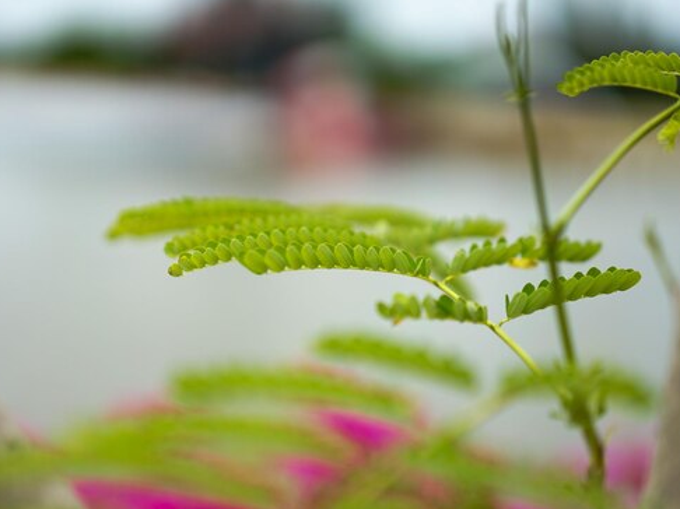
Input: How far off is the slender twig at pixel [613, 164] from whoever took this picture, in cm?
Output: about 41.9cm
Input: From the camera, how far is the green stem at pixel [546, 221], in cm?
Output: about 41.1cm
